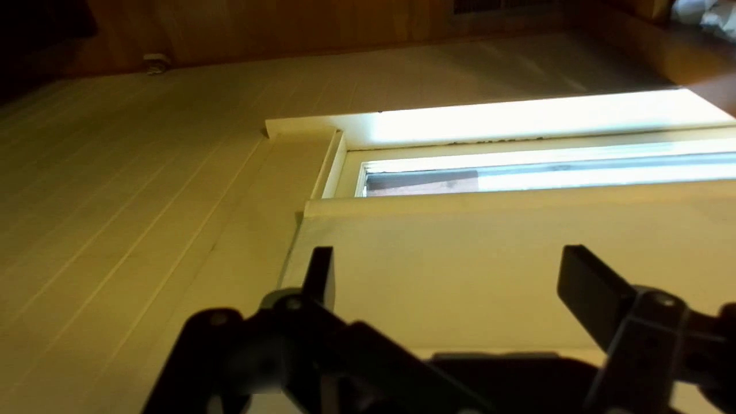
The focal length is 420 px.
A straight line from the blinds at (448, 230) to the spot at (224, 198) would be 36.4 cm long.
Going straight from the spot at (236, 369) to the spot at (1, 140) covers 129.3 cm.
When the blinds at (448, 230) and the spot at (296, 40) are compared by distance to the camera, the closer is the blinds at (448, 230).
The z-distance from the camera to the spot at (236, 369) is 10.5 cm.
